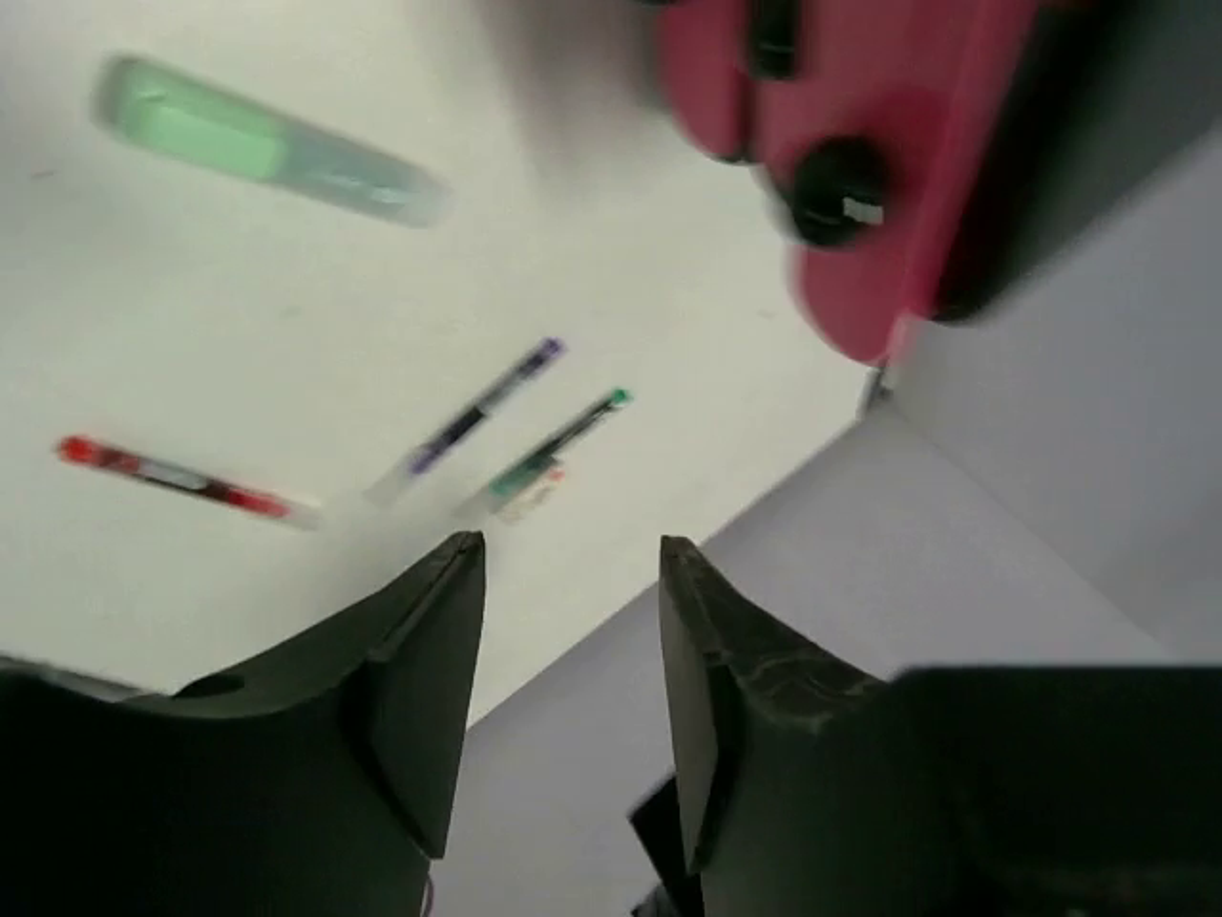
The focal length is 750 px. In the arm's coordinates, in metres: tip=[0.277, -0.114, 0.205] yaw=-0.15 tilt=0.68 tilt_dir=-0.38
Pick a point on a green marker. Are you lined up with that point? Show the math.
Green marker: at (193, 123)
Where the gripper would land if lowered straight down: (212, 120)
Error right in the image ~ -0.005 m
Error up in the image ~ 0.002 m
Image right, in the arm's axes = (cos(yaw), sin(yaw)) = (cos(-0.15), sin(-0.15)) = (0.989, -0.149)
Image up, in the arm's axes = (-sin(yaw), cos(yaw)) = (0.149, 0.989)
Move = error right * image right + error up * image up = -0.005 * (0.989, -0.149) + 0.002 * (0.149, 0.989) = (-0.005, 0.003) m
Goal = tip + move = (0.277, -0.114) + (-0.005, 0.003) = (0.272, -0.111) m
Distance to move = sqrt((-0.005)**2 + 0.003**2) = 0.006 m
Lined up (within 0.02 m)? 0.006 < 0.02, so yes
